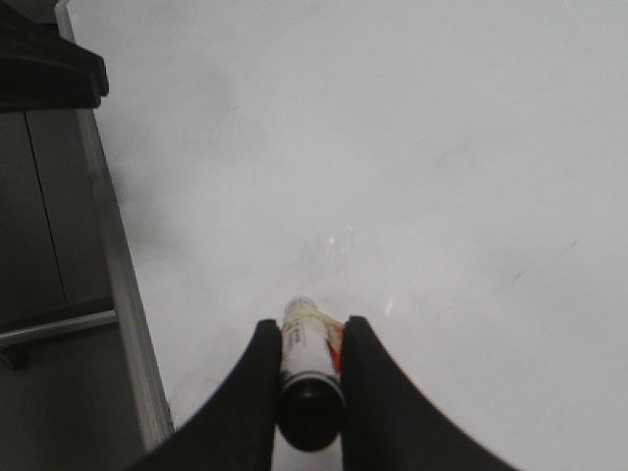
Prompt: If I'm looking through this camera, how far away is the marker? No need to be exact.
Response: 0.09 m.

